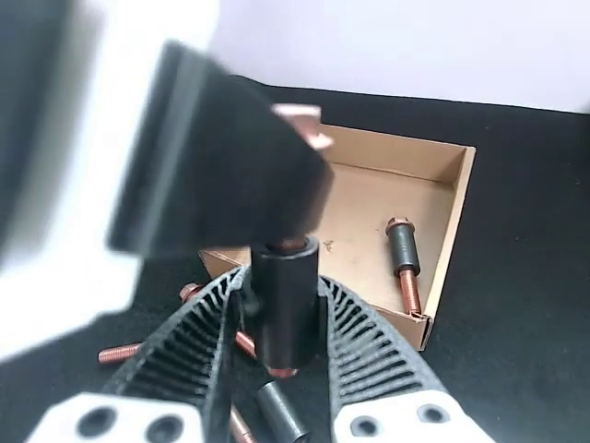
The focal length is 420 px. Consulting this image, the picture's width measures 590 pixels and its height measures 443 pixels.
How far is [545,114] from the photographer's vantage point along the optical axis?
0.39 m

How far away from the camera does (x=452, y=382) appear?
0.24m

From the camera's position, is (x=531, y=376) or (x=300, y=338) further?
(x=531, y=376)

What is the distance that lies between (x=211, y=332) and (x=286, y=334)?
0.083 feet

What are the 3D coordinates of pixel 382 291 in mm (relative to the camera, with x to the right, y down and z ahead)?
(61, 50, 281)

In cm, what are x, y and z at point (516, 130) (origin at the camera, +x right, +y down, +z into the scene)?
(20.4, -7.7, 37.9)

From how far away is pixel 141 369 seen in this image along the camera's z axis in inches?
3.43

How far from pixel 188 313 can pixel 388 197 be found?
0.26 meters

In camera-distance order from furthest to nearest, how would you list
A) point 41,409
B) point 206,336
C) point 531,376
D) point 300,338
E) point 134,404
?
point 41,409
point 531,376
point 300,338
point 206,336
point 134,404

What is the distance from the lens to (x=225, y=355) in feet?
0.33

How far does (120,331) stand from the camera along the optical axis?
0.31 meters

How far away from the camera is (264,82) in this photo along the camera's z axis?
0.48 metres

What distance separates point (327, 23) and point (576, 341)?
0.34 meters

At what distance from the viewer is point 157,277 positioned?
330mm

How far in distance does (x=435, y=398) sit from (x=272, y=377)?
0.20 meters

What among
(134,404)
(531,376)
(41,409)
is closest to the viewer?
(134,404)

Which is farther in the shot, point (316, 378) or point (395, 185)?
point (395, 185)

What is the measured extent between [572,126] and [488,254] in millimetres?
170

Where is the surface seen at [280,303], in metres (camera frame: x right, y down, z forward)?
(-0.003, 0.024, 0.113)

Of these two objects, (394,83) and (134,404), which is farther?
(394,83)

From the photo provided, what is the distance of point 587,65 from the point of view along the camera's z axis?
0.35m

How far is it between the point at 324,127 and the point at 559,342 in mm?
226

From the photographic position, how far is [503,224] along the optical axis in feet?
1.03
